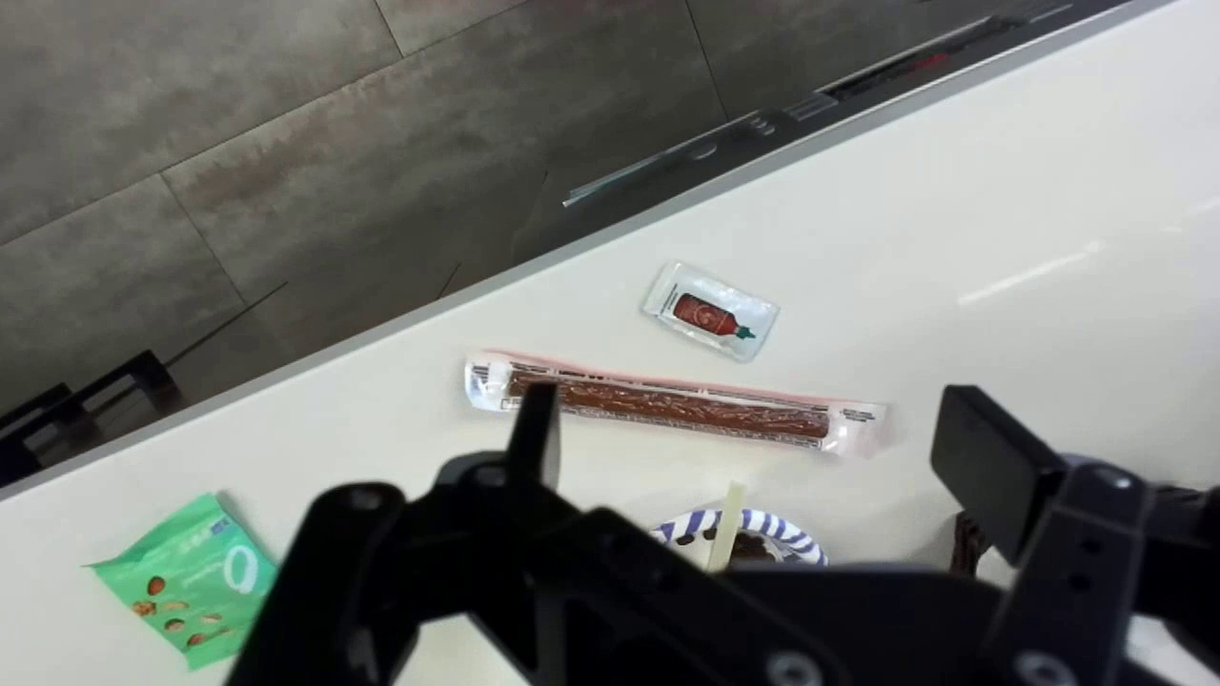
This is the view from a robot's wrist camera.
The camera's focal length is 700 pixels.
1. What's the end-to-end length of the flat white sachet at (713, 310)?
7.5 centimeters
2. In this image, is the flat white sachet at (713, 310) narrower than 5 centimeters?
yes
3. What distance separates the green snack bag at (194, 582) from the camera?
42.8 centimeters
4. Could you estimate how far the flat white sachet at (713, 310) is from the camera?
40.5 centimeters
